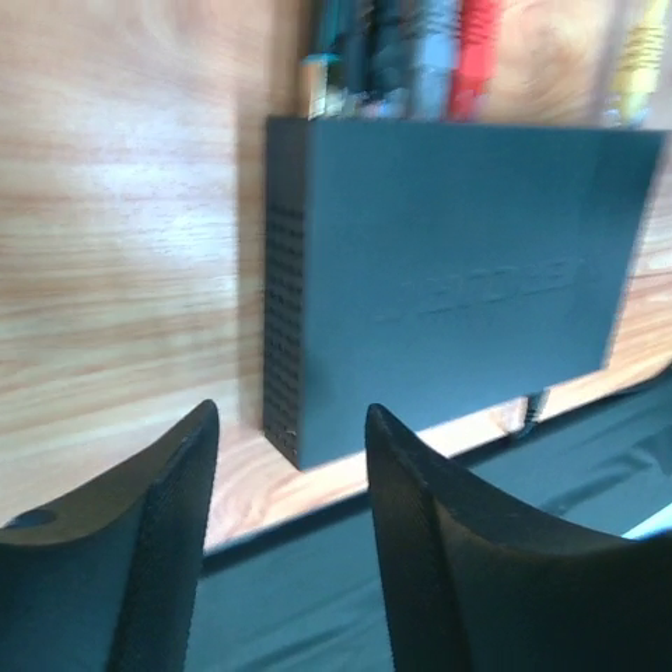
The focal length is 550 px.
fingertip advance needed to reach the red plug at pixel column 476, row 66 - 7.7 cm
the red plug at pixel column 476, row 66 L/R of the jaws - right
